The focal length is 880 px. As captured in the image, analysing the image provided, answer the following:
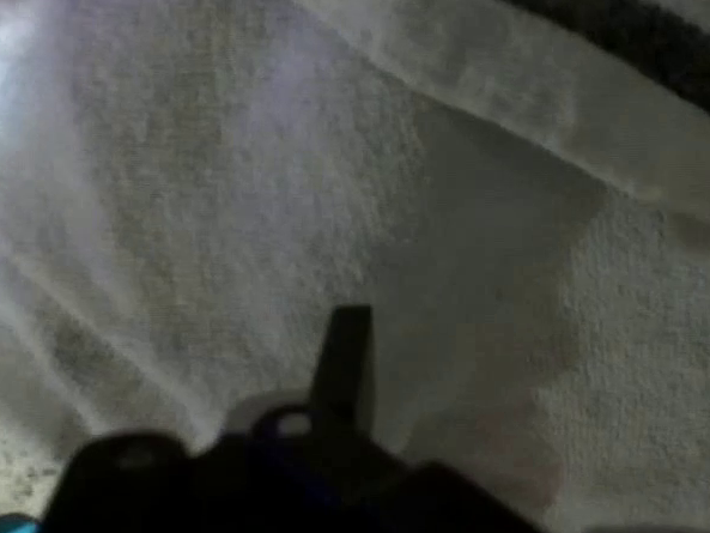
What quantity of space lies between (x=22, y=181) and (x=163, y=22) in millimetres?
48

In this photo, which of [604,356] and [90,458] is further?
[604,356]

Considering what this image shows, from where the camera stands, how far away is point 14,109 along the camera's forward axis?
0.185 m

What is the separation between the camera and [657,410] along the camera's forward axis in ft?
0.646

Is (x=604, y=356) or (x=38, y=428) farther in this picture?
(x=38, y=428)

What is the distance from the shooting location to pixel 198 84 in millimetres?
166

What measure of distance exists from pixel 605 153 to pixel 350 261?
0.166ft

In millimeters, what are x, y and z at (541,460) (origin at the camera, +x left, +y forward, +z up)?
(-45, 210, -47)

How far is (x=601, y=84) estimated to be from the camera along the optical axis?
0.473ft

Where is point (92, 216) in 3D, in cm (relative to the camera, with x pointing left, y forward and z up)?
(5.2, 18.2, 1.0)

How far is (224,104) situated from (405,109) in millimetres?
36

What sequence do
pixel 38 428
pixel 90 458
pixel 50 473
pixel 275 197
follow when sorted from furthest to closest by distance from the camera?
1. pixel 50 473
2. pixel 38 428
3. pixel 275 197
4. pixel 90 458

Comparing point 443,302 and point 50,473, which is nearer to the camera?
point 443,302

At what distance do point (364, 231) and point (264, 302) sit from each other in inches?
1.04

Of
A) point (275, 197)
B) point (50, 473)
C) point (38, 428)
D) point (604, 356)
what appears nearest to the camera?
point (275, 197)

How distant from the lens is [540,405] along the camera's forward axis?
0.667 ft

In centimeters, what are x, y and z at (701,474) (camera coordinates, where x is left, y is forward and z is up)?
(-8.1, 20.0, -4.9)

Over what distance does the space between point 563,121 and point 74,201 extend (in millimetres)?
99

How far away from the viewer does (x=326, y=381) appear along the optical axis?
130 millimetres

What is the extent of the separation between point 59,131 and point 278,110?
0.161 ft

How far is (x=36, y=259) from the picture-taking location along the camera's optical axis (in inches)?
7.55

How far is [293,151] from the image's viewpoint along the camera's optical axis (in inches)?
6.32

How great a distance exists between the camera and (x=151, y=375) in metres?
0.189
